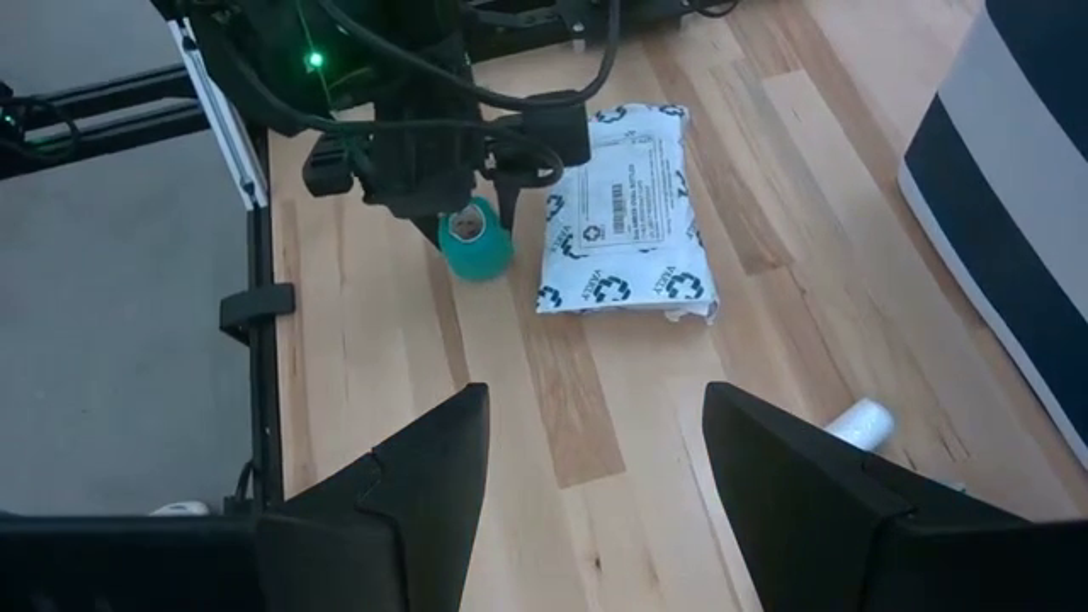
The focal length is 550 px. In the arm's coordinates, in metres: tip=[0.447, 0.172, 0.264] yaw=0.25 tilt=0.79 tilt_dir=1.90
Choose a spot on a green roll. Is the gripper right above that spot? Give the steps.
Green roll: pixel (473, 238)
Spot straight below the gripper: (595, 514)
Offset right in the image ~ -0.080 m
Offset up in the image ~ 0.180 m
Image right, in the arm's axes = (cos(yaw), sin(yaw)) = (cos(0.25), sin(0.25)) = (0.969, 0.247)
Image up, in the arm's axes = (-sin(yaw), cos(yaw)) = (-0.247, 0.969)
Move = offset right * image right + offset up * image up = -0.080 * (0.969, 0.247) + 0.180 * (-0.247, 0.969) = (-0.122, 0.155) m
Goal = tip + move = (0.447, 0.172) + (-0.122, 0.155) = (0.325, 0.327) m
Length of the move = sqrt((-0.122)**2 + 0.155**2) = 0.197 m
Lined up (within 0.02 m)? 0.197 >= 0.02, so no
